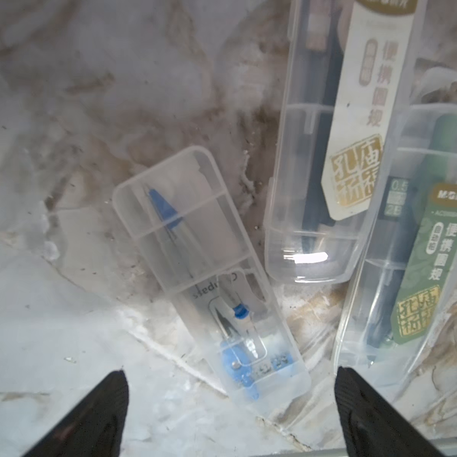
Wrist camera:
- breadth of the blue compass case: 4.7 cm
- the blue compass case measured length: 14.7 cm
